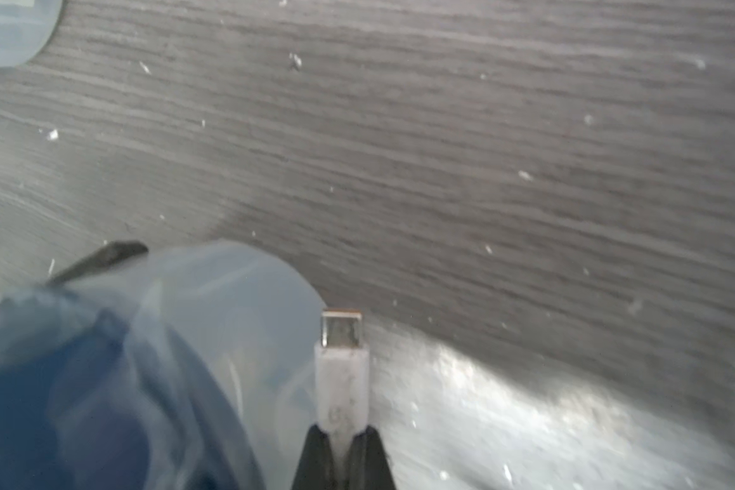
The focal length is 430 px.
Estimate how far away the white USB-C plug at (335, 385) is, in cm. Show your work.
Real size ≈ 1.0 cm
Opposite edges: (315, 386), (370, 385)
Size in pixels = sqrt((370 - 315)^2 + (386 - 385)^2) = 55 px
Distance = focal length * real size / size in pixels = 430 * 1.0 / 55 = 7.8 cm
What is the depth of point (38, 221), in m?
0.191
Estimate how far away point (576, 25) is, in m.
0.090
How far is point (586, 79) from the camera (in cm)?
9.2
